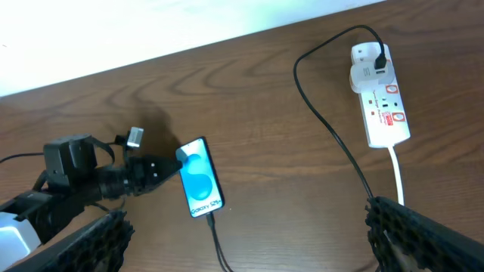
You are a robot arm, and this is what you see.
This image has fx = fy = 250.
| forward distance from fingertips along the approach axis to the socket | 359 mm. |
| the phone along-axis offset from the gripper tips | 337 mm. |
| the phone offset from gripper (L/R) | Left 75 mm. |
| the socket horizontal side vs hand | Right. |
